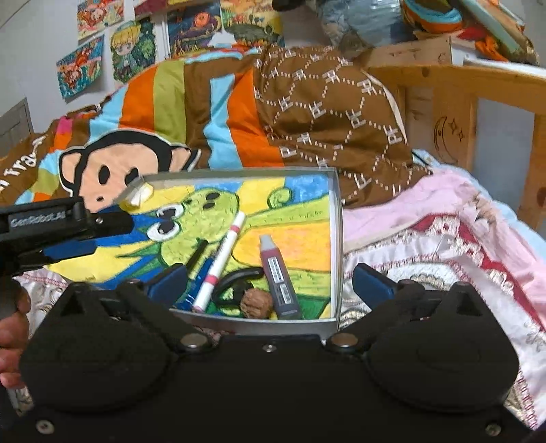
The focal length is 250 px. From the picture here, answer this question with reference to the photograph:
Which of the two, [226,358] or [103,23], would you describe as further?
[103,23]

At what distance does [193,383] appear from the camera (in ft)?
0.141

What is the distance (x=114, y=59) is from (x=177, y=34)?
35.6 centimetres

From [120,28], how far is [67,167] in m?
0.834

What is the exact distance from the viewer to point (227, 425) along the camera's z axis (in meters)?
0.034

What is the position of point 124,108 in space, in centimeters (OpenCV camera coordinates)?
(-47.3, -33.8, 68.7)

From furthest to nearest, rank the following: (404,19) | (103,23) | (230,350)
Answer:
(103,23) > (404,19) > (230,350)

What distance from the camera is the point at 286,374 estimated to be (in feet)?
0.154

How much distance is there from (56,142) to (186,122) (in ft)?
1.569

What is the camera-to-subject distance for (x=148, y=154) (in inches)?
25.93

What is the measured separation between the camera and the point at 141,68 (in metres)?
0.981

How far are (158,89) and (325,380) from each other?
0.857 m

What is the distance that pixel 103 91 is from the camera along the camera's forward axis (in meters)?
1.016

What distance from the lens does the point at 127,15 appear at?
83.3 centimetres

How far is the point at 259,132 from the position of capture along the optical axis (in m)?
0.646

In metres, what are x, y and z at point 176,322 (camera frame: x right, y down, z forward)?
(-0.026, 0.031, 0.065)

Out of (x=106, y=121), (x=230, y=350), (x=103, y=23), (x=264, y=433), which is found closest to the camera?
(x=264, y=433)

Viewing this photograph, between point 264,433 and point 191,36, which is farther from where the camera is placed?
point 191,36

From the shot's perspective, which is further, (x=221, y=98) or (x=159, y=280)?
(x=221, y=98)

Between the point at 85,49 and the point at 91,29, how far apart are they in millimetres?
121

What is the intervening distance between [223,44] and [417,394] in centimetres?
123.3

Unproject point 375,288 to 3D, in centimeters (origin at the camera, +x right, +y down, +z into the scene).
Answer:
(4.5, 3.2, 10.2)

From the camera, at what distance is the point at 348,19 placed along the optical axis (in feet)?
2.029
